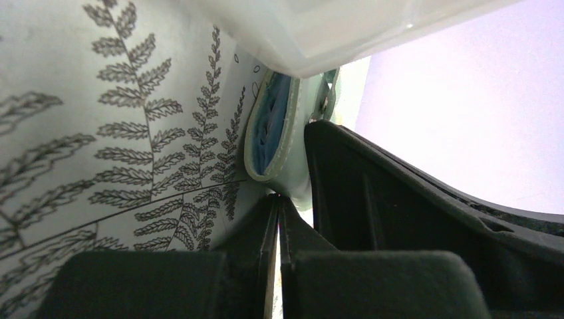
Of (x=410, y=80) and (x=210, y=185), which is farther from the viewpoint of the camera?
(x=410, y=80)

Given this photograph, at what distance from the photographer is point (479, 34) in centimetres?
65.2

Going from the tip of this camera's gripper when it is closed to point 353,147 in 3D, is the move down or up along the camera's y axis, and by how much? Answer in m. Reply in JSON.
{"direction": "up", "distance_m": 0.025}

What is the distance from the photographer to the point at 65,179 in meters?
0.044

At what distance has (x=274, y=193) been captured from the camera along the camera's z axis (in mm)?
142

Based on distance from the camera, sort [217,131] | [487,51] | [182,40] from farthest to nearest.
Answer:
[487,51] > [217,131] > [182,40]

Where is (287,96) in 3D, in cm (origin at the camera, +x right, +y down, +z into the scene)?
(0.2, -2.6, 11.0)

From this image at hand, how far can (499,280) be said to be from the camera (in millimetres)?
85

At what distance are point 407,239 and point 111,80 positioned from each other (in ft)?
0.344

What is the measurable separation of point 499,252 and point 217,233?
89mm

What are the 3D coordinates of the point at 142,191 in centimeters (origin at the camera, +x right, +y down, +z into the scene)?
(-3.0, 0.6, 6.1)

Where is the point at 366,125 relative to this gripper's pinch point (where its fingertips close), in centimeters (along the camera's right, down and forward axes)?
(21.2, -11.3, 57.6)

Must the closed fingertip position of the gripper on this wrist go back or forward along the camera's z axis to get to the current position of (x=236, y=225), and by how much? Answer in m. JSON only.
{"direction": "back", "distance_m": 0.036}

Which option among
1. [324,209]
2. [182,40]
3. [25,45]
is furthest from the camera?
[324,209]

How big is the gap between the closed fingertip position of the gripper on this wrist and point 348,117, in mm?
319

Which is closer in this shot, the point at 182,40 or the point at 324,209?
the point at 182,40

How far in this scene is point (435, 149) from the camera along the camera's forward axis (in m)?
0.682

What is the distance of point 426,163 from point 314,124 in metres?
0.652

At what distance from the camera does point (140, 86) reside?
0.054 meters

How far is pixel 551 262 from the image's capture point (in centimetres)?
7.7

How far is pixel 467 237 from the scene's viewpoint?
94 millimetres

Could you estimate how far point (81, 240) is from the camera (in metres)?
0.049

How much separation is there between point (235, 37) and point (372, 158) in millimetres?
68

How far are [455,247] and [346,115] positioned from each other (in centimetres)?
33.7

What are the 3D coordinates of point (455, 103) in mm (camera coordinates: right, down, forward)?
(406, -139, 668)

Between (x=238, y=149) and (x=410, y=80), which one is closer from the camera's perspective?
(x=238, y=149)

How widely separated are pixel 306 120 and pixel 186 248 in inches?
2.94
